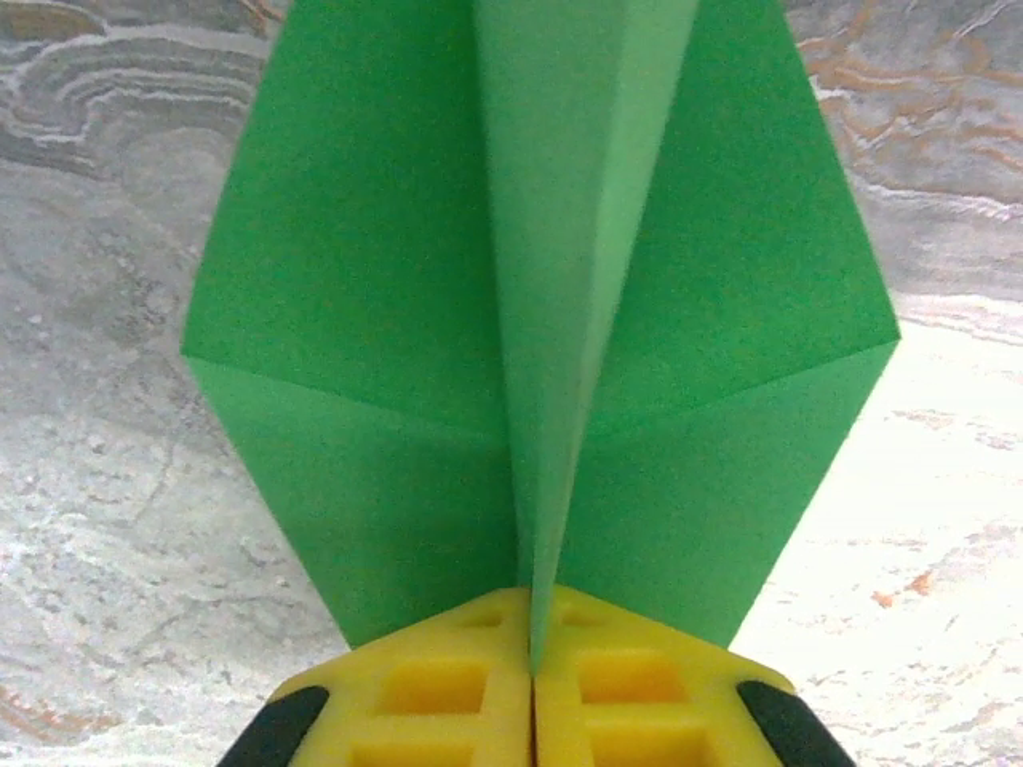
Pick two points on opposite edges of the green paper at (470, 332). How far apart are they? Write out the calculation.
True size ≈ 10.1 cm
Endpoints: (186, 332), (895, 332)
Size in the image = 895 − 186 = 709 px
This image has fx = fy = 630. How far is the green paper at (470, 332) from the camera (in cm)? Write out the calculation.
Depth = focal length × true size ÷ size in the image = 630 × 10.1 ÷ 709 = 9.0 cm
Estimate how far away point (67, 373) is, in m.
0.093
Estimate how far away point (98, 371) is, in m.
0.093
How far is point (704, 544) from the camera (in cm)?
9.7
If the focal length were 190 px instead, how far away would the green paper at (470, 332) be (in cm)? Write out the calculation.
Depth = focal length × true size ÷ size in the image = 190 × 10.1 ÷ 709 = 2.7 cm
